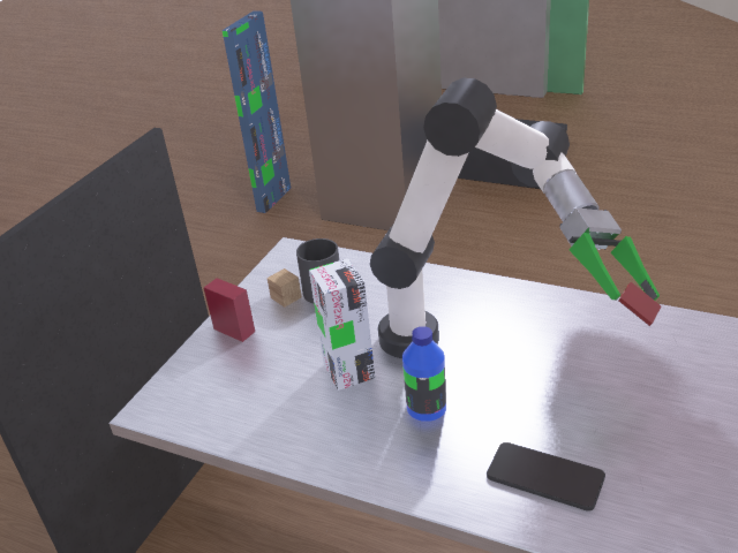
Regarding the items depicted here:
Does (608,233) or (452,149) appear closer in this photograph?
(452,149)

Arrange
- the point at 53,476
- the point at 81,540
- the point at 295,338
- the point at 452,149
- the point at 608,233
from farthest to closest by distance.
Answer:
1. the point at 81,540
2. the point at 53,476
3. the point at 295,338
4. the point at 608,233
5. the point at 452,149

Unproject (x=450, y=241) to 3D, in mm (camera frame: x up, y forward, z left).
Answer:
(123, 2896, -285)

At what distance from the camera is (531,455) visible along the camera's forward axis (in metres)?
1.198

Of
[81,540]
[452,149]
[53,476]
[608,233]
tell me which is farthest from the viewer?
[81,540]

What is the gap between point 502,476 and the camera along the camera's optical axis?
117.1 centimetres

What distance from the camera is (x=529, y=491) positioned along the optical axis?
1149 mm

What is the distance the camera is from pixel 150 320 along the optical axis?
182.8 centimetres

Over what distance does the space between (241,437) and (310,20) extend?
5.623 feet

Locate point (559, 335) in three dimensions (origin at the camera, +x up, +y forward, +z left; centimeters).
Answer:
(-10.2, 142.2, -32.8)

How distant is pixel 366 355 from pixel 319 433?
0.148 meters

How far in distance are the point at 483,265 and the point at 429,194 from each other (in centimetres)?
156.7

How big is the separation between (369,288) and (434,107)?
0.534 meters

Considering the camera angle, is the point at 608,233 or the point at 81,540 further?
the point at 81,540

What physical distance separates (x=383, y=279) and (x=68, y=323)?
664 millimetres

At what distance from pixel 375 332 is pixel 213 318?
0.968 feet

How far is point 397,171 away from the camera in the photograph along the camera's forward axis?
281.9 cm

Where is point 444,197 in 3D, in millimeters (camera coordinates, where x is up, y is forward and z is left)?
(118, 1232, -113)

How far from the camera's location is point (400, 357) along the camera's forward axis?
1404 mm

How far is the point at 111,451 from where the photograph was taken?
1781 millimetres

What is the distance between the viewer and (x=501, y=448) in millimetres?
1213

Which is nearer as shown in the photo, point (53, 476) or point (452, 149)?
point (452, 149)

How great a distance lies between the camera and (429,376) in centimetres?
123.0
